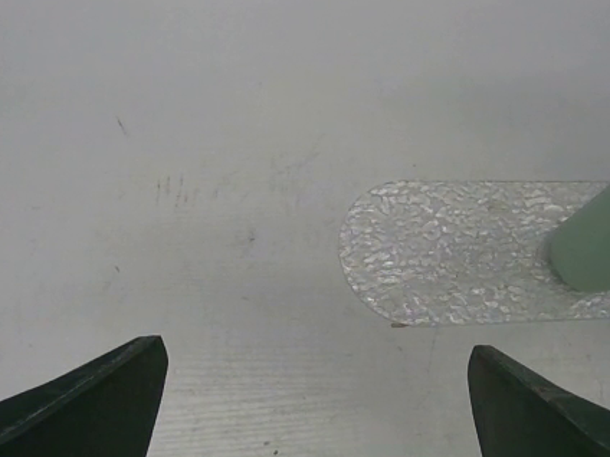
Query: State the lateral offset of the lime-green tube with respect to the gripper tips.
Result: right by 181 mm
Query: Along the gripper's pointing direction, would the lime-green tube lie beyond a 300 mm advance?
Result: no
